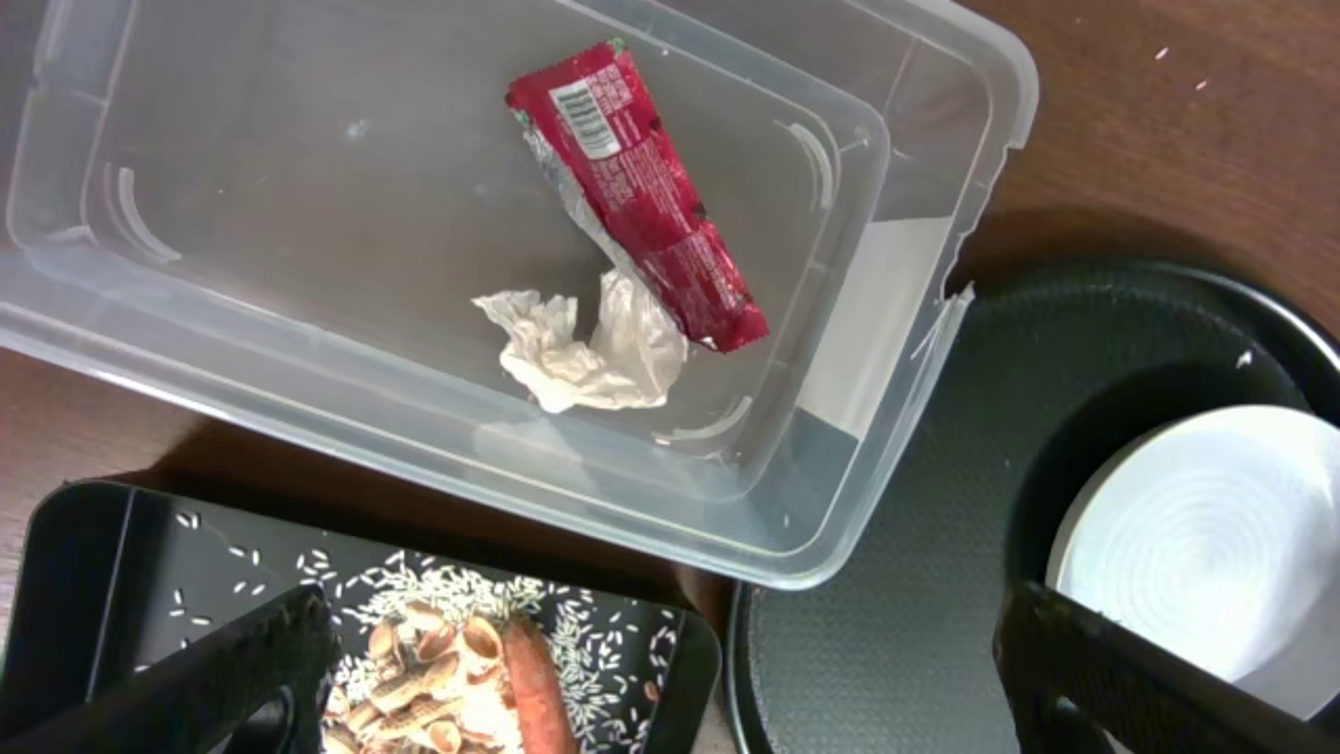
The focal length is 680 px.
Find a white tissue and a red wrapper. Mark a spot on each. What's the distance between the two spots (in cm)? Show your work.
White tissue: at (612, 375), depth ≈ 27.2 cm
Red wrapper: at (583, 101), depth ≈ 27.0 cm
Offset in the image plane ≈ 11.0 cm
Depth offset = 27.2 - 27.0 = 0.2 cm
Straight-line distance = √(offset in the image plane² + depth offset²) = √(11.0² + 0.2²) = 11.0 cm
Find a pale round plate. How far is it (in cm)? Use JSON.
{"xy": [1198, 541], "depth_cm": 35.4}
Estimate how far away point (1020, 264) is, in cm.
32.7
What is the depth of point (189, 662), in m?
0.070
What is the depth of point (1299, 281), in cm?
34.9
